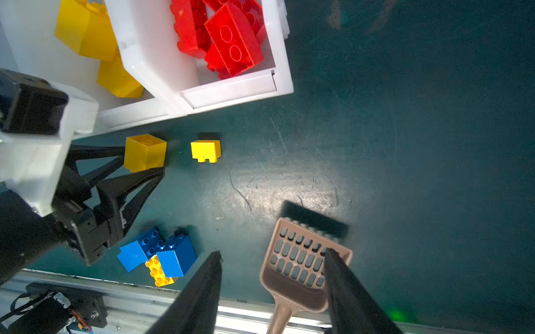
**Question:** Which direction, left or right, would a camera pan that heads toward the yellow lego seen at (145, 147)?
**Answer:** left

**Question:** Were the wrist camera rolled upside down about its lens axis, would the yellow brick seen at (84, 30) show up to the right or left of the red lego seen at (227, 26)?
**Answer:** right

**Question:** If the photo were cut vertically halfway between the red lego seen at (227, 26) and the yellow brick seen at (84, 30), would the yellow brick seen at (84, 30) be on the left or right piece?
**Answer:** left

**Question:** With y pointing up, when moving the mouse from the yellow lego seen at (145, 147) to the red lego seen at (227, 26), is the vertical offset positive or negative?
**Answer:** positive

